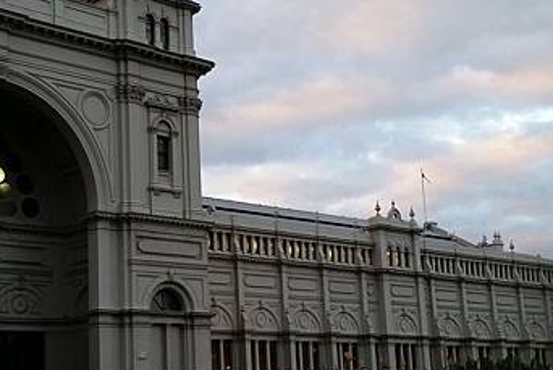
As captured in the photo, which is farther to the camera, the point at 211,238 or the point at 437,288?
the point at 437,288

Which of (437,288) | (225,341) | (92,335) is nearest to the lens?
(92,335)

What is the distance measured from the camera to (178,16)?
166 feet

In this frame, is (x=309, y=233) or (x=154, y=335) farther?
(x=309, y=233)

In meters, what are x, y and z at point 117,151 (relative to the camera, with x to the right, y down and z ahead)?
(-7.12, -1.52, 46.18)

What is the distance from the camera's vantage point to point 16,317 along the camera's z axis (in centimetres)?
4543

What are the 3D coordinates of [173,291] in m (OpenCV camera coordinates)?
(-4.66, 4.84, 47.09)

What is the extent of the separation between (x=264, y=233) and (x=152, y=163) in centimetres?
1505

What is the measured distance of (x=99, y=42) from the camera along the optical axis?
152 feet

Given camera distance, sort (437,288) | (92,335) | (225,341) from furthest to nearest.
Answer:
(437,288)
(225,341)
(92,335)

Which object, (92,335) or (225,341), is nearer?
(92,335)

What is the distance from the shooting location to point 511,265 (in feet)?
266

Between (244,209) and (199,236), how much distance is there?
17.6m

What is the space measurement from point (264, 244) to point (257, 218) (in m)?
1.55

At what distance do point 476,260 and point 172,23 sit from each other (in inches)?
1419

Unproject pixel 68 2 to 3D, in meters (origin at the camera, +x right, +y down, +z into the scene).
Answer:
(-9.35, -8.22, 46.21)

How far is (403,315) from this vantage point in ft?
226

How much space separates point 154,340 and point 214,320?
36.2 ft

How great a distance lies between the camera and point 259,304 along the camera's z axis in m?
59.3

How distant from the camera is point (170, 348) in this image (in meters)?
46.1

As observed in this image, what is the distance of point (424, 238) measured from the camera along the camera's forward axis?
74166mm

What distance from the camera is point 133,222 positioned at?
4545 cm

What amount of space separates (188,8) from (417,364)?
30.8 metres
